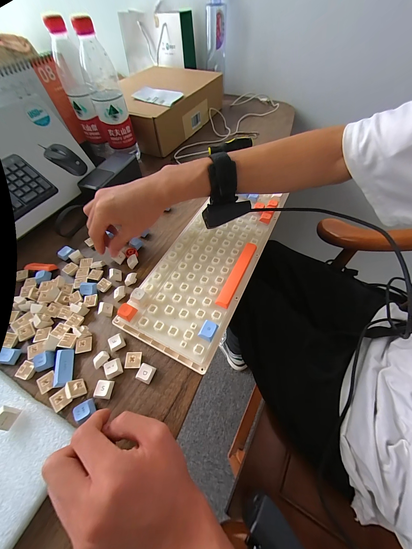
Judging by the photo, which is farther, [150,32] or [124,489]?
[150,32]

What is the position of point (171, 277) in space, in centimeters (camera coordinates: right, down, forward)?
(-4.8, 0.4, 29.6)

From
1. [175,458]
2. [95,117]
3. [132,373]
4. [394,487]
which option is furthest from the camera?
[95,117]

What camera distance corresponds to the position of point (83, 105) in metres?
0.442

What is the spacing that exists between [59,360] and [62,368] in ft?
0.035

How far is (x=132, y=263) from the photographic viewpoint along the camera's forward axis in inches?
12.95

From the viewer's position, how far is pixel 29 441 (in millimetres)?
200

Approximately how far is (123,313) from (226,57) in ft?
3.020

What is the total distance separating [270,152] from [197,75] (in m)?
0.667

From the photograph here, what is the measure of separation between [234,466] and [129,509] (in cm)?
66.7

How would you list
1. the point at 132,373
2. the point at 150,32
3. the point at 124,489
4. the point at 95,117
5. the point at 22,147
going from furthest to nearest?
the point at 150,32, the point at 95,117, the point at 22,147, the point at 132,373, the point at 124,489

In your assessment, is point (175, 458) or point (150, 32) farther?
point (150, 32)

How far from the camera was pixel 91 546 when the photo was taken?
0.137m

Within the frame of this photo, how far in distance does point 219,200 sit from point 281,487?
0.530 m

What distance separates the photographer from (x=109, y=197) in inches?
10.52

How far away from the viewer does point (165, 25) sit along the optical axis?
2.306 ft

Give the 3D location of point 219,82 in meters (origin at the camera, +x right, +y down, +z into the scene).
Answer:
(0.044, -0.601, 0.655)

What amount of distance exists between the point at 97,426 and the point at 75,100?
589 mm

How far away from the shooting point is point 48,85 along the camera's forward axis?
43.1 centimetres

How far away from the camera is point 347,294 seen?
1.562 ft

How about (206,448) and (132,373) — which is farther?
(206,448)

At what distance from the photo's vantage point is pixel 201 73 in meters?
0.679

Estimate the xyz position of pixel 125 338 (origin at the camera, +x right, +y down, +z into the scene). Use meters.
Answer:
(-0.105, 0.083, 0.272)
